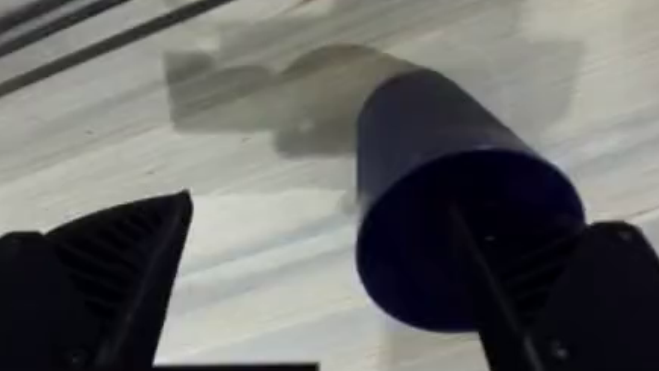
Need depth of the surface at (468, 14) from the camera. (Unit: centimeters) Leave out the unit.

25.1

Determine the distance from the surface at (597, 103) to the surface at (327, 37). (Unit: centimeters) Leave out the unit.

13.8

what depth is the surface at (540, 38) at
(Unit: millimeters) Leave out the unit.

258

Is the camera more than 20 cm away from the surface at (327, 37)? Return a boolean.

true

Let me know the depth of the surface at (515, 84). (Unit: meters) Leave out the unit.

0.269

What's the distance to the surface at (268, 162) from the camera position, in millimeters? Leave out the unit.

283

